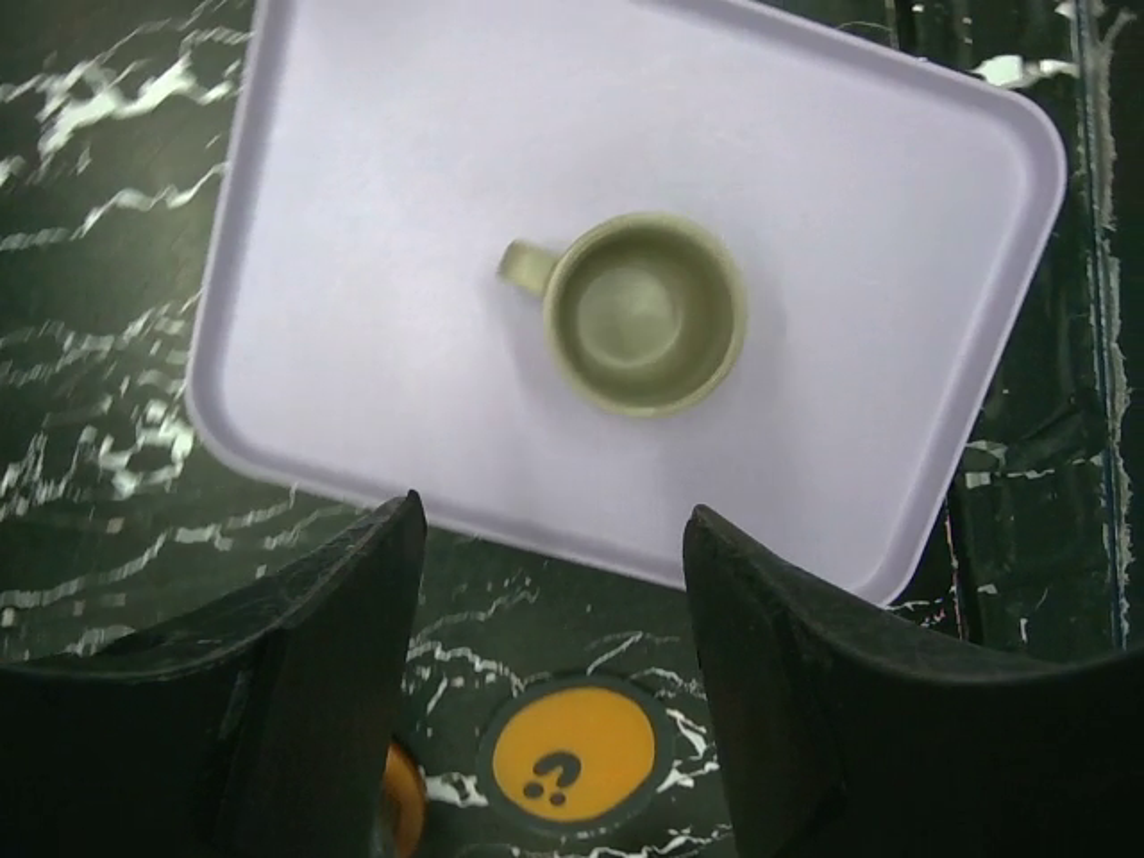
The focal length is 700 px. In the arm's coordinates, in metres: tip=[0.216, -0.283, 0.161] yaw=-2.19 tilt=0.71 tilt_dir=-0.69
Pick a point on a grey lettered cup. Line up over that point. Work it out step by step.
Grey lettered cup: pixel (646, 302)
Going straight down, the gripper lands at: (537, 423)
Offset right in the image ≈ 0.042 m
Offset up in the image ≈ 0.048 m
Image right, in the arm's axes = (cos(yaw), sin(yaw)) = (cos(-2.19), sin(-2.19)) = (-0.580, -0.814)
Image up, in the arm's axes = (-sin(yaw), cos(yaw)) = (0.814, -0.580)
Move = offset right × image right + offset up × image up = 0.042 × (-0.580, -0.814) + 0.048 × (0.814, -0.580) = (0.015, -0.062) m
New position = tip + move = (0.216, -0.283) + (0.015, -0.062) = (0.231, -0.345) m
Length of the move = √(0.015² + (-0.062)²) = 0.064 m
Lined up before moving (within 0.02 m)? 0.064 ≥ 0.02, so no
